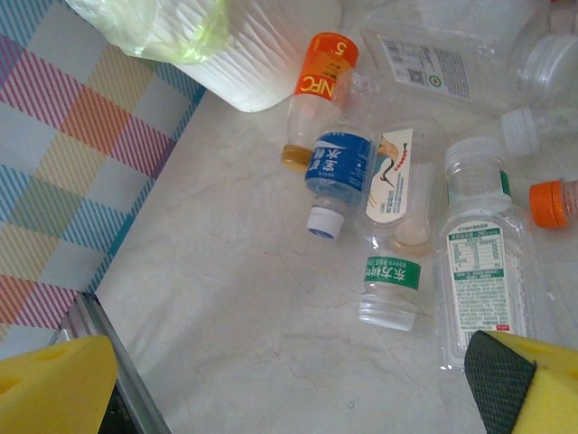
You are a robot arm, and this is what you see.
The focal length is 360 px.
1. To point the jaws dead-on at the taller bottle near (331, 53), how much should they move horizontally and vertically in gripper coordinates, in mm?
47 millimetres right, then 63 millimetres up
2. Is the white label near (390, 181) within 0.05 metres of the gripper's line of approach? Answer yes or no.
No
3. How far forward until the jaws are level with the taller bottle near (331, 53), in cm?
35.0 centimetres
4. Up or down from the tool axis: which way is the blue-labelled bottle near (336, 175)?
Down
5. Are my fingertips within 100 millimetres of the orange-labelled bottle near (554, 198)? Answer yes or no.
No
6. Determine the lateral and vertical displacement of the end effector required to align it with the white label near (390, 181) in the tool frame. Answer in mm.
78 millimetres right, then 21 millimetres down
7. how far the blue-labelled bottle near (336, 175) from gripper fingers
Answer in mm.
229 millimetres
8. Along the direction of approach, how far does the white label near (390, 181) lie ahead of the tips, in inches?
7.3 inches
